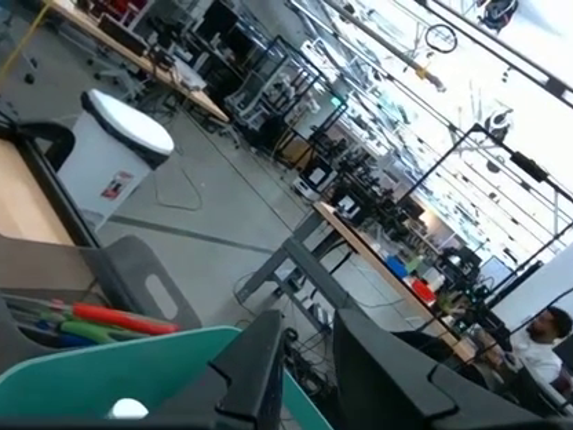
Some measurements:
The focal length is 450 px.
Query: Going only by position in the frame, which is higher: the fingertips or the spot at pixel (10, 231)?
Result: the spot at pixel (10, 231)
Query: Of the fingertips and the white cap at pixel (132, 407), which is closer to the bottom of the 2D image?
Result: the white cap at pixel (132, 407)
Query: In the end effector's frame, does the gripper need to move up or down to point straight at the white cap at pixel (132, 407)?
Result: down
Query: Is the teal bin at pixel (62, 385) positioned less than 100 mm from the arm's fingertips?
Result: nope
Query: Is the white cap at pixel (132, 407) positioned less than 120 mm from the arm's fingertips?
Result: nope
